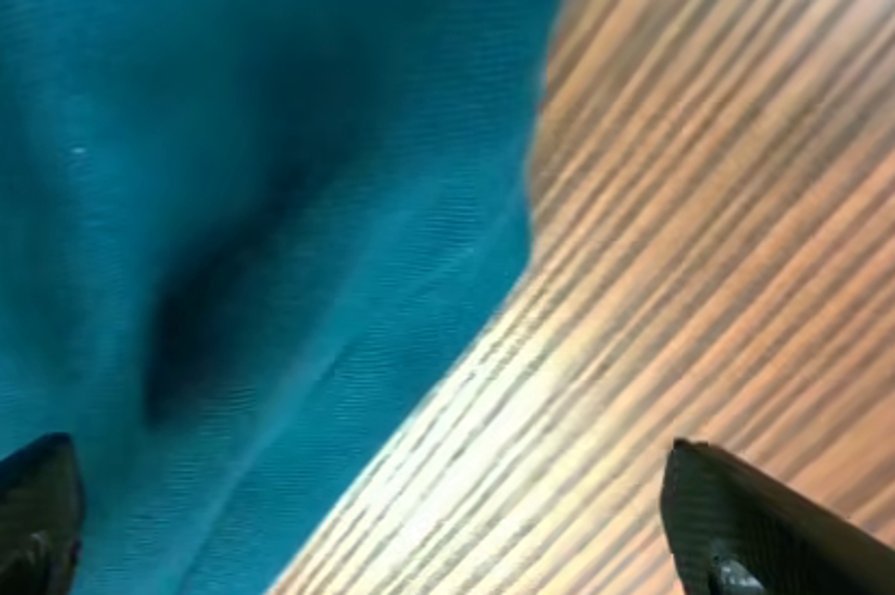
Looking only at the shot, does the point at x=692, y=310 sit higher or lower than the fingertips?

Higher

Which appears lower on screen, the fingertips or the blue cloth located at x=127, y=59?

The fingertips

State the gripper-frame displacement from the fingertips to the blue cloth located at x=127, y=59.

Left: 1.6 inches, up: 1.9 inches, forward: 1.3 inches

